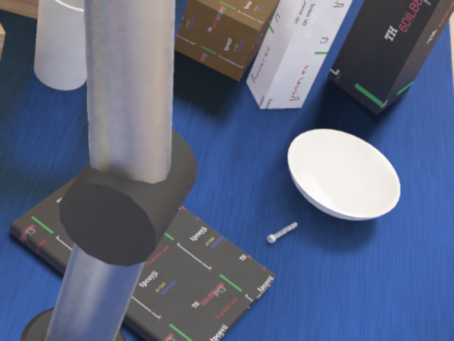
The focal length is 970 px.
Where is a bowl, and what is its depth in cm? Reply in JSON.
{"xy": [342, 175], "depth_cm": 88.7}
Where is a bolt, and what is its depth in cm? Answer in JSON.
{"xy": [281, 232], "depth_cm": 81.1}
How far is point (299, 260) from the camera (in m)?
0.801
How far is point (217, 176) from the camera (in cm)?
84.1
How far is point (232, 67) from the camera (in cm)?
93.5
